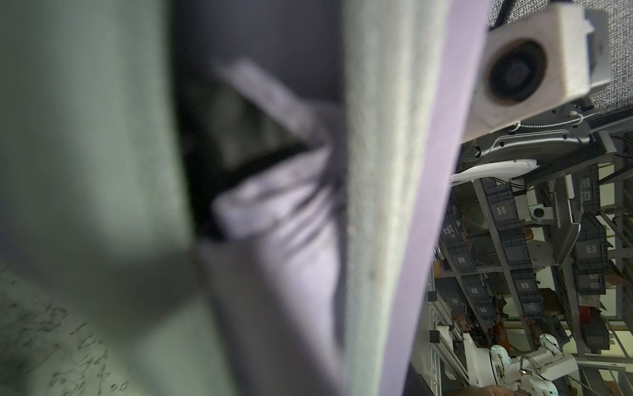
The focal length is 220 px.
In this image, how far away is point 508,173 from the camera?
371 millimetres

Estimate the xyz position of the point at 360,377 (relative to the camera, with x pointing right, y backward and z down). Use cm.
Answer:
(1.0, -5.9, 4.4)

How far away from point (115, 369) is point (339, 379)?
0.574 ft

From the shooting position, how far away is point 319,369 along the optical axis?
0.201ft

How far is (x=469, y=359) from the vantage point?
27.14 inches

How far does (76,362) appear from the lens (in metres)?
0.134

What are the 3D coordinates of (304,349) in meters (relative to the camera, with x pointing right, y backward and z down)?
(-0.006, -0.075, 0.047)

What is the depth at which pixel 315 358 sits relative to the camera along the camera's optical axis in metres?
0.061

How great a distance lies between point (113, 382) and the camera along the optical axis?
14.4 centimetres

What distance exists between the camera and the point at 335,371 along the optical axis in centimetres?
6.1

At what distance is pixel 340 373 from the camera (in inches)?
2.38

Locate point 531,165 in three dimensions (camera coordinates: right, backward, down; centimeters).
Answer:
(32.3, -34.3, -5.3)

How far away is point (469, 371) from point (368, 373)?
87.4 centimetres

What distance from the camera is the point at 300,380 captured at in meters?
0.066
